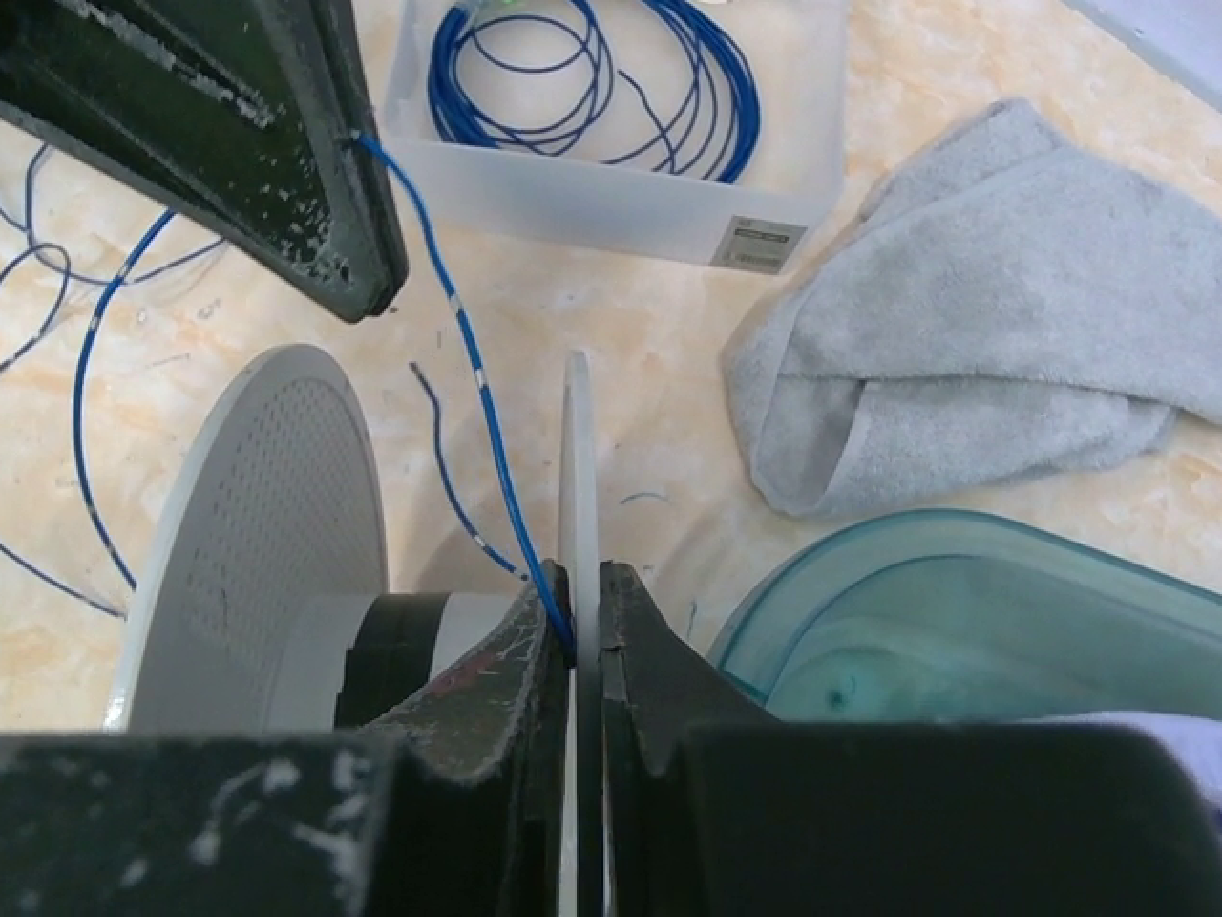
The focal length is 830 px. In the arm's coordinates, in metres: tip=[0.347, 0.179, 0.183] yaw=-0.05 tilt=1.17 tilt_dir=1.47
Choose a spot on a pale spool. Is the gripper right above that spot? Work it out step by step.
Pale spool: at (262, 516)
Going straight down, the gripper lands at: (591, 578)
Offset right in the picture ≈ -0.062 m
Offset up in the picture ≈ 0.012 m
Picture right, in the arm's axes = (cos(yaw), sin(yaw)) = (cos(-0.05), sin(-0.05)) = (0.999, -0.050)
Picture up, in the arm's axes = (-sin(yaw), cos(yaw)) = (0.050, 0.999)
Move = offset right · picture right + offset up · picture up = -0.062 · (0.999, -0.050) + 0.012 · (0.050, 0.999) = (-0.061, 0.015) m
New position = tip + move = (0.347, 0.179) + (-0.061, 0.015) = (0.286, 0.194) m
Distance to move = √((-0.061)² + 0.015²) = 0.063 m
Lined up (within 0.02 m)? 0.063 ≥ 0.02, so no
